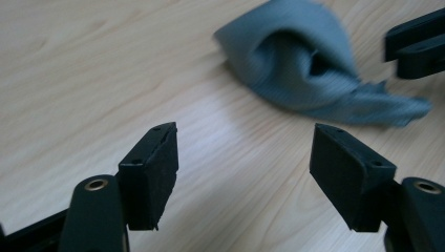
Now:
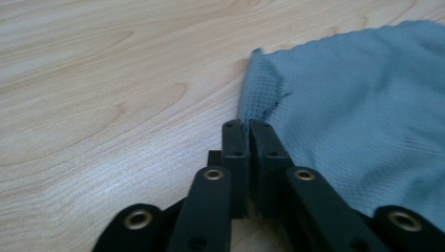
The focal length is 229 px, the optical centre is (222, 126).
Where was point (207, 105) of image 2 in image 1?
[63, 52]
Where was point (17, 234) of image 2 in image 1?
out of view
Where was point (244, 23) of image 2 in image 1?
out of view
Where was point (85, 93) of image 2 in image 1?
out of view
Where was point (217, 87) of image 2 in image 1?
[74, 40]
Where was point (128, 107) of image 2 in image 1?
out of view
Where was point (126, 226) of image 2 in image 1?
on the gripper
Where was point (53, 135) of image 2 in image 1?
out of view
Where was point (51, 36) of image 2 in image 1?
out of view
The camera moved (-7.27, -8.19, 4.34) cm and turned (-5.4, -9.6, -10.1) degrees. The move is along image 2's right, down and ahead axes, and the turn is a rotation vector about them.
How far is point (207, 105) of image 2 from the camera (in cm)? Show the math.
Same point in image 1: (63, 52)
Lens distortion: small
With the camera's turn undone = (63, 52) rotated by (5.4, 9.6, 10.1) degrees = (125, 13)
Shift in y = 13 - 105 = -92 px
Pixels from centre = 13 - 126 = -113 px
Depth = (focal length * move down - pixels from centre * move ahead) / shift = (229 * (-8.19) - (-113) * 4.34) / (-92) = (-1875.51 - (-490.42)) / (-92) = -1385.09 / (-92) = 15.1 cm
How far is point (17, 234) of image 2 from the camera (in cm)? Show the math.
Same point in image 1: out of view, so can't triangulate
Depth by eye: about 11.0 cm
